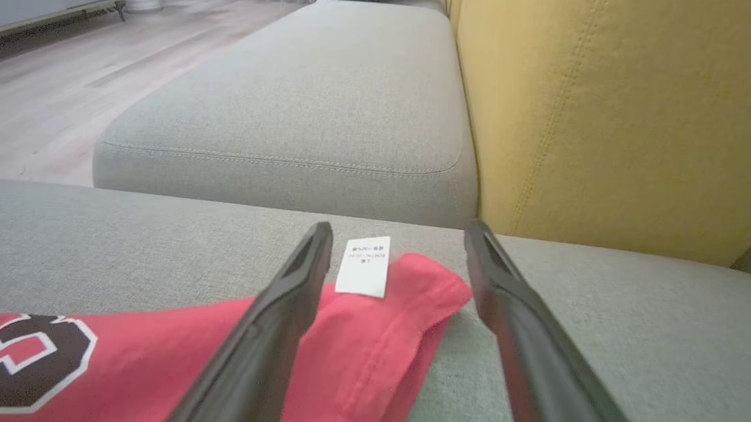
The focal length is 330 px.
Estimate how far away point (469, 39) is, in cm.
77.0
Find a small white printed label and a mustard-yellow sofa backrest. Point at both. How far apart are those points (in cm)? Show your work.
Small white printed label: at (364, 265), depth ≈ 17.5 cm
Mustard-yellow sofa backrest: at (637, 68), depth ≈ 26.4 cm
Offset in the image plane ≈ 25.6 cm
Depth offset = 26.4 - 17.5 = 8.9 cm
Straight-line distance = √(offset in the image plane² + depth offset²) = √(25.6² + 8.9²) = 27.1 cm
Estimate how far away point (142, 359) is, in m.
0.139
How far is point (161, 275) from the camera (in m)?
0.224
